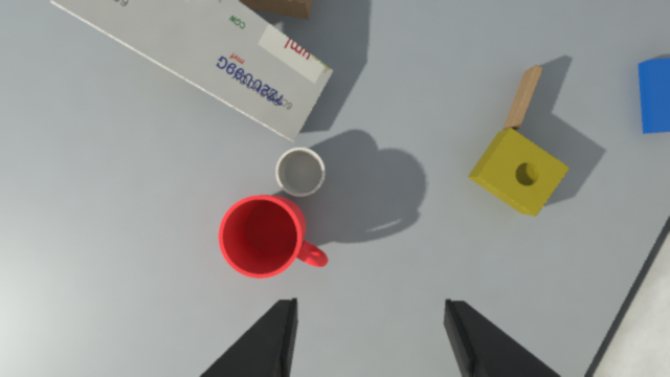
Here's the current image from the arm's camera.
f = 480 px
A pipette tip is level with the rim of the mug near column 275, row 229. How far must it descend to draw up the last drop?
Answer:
Around 8.8 centimetres
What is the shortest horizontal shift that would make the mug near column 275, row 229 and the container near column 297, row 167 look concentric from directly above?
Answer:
Around 6.5 centimetres
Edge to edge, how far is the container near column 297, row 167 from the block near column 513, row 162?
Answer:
Around 15.0 centimetres
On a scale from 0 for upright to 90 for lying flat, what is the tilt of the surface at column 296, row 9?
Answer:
Around 0°
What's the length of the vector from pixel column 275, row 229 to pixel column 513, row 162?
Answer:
Around 24.9 centimetres
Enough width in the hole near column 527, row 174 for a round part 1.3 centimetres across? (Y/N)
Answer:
Y
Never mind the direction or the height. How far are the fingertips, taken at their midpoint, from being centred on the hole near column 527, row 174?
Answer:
Around 17.8 centimetres
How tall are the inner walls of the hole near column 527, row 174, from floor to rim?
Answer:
Around 1.0 centimetres
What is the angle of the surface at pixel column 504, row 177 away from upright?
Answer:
Around 90°
